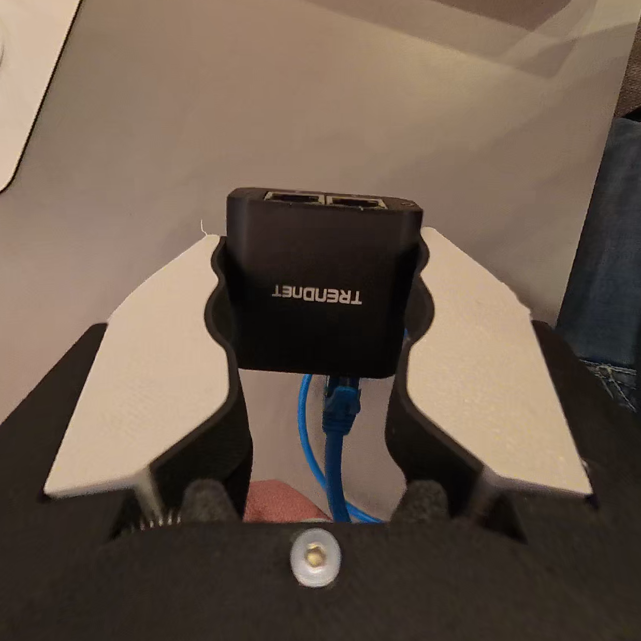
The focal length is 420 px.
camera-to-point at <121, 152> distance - 12.9 inches
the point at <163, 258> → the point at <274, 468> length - 7.3 inches
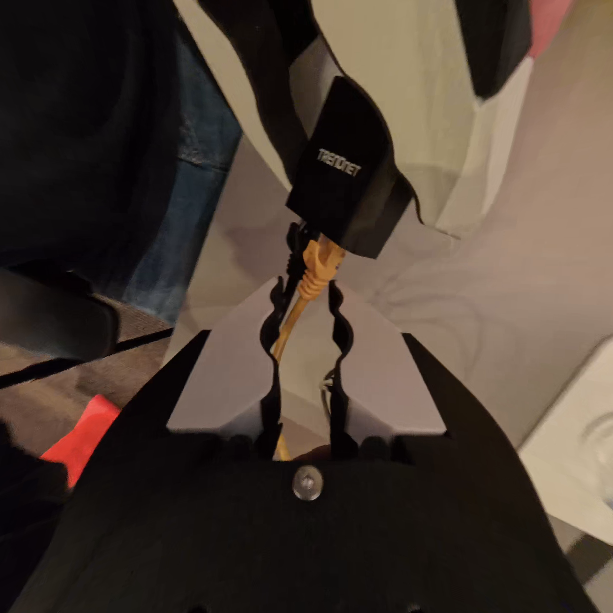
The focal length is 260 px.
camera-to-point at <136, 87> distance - 10.0 inches
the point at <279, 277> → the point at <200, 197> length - 10.2 inches
